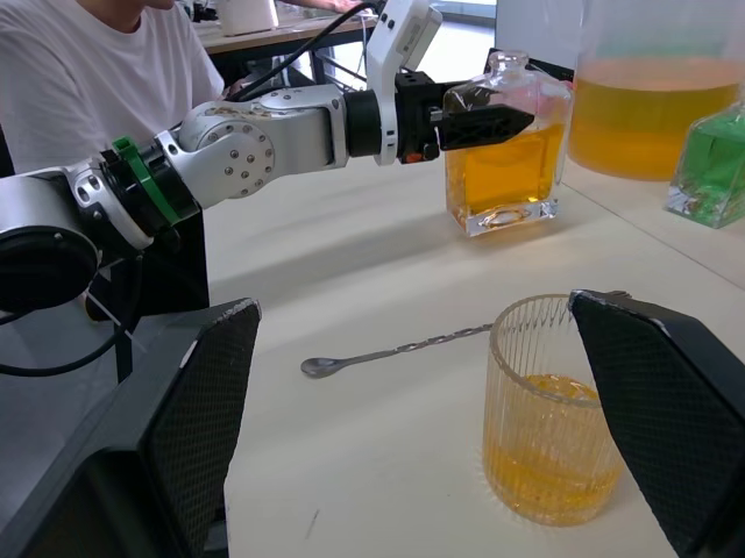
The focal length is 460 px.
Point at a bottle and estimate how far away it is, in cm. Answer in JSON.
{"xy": [707, 186], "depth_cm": 40.2}
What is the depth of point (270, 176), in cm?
32.8
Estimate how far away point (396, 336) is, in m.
0.34
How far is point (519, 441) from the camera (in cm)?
19.8
